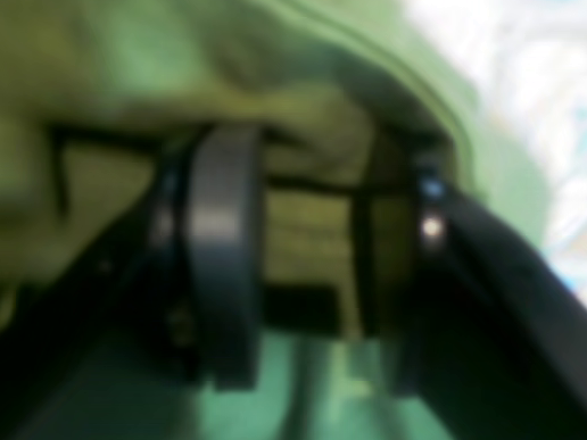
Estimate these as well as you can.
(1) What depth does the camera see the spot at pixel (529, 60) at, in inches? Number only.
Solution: 8.3
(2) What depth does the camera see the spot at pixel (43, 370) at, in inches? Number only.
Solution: 2.6
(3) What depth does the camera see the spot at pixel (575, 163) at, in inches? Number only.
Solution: 8.3
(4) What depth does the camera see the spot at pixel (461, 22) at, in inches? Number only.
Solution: 8.2
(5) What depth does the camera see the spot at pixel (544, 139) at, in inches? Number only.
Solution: 8.2
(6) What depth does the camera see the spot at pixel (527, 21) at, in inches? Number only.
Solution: 8.3
